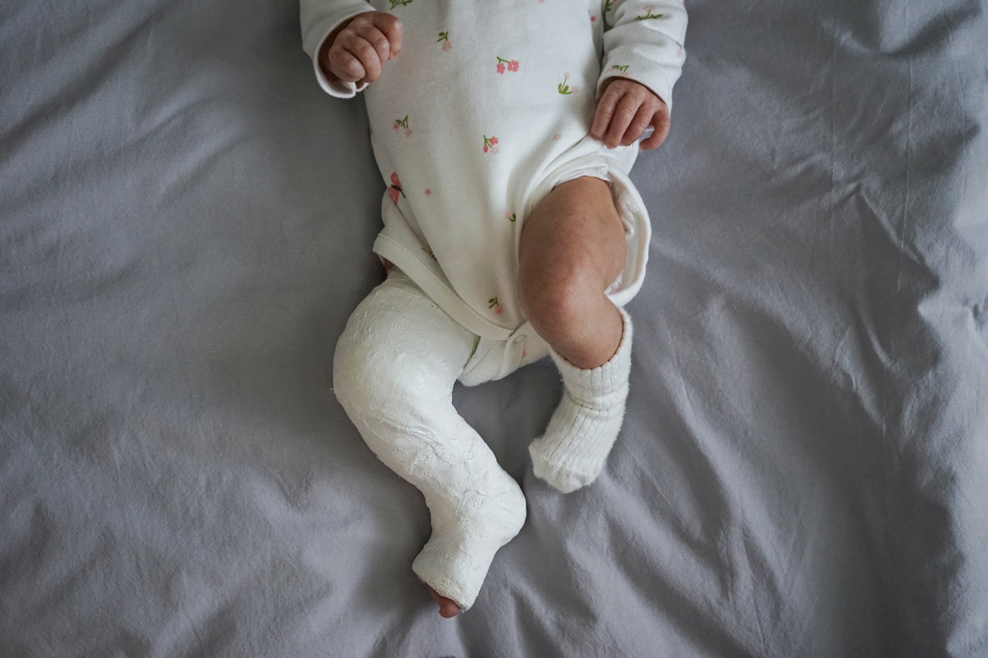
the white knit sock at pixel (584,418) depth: 47 centimeters
